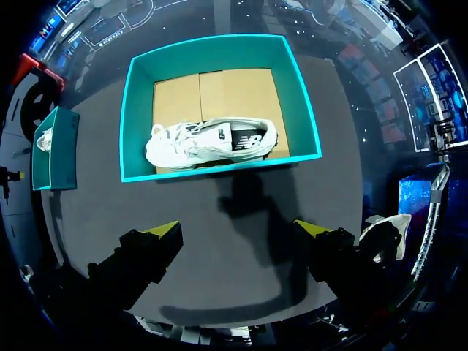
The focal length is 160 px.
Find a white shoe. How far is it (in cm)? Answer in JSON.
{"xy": [208, 143], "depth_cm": 27.5}
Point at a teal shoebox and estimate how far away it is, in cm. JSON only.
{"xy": [219, 41], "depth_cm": 26.3}
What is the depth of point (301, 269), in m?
0.378
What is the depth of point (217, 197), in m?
0.376
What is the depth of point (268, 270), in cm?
37.4
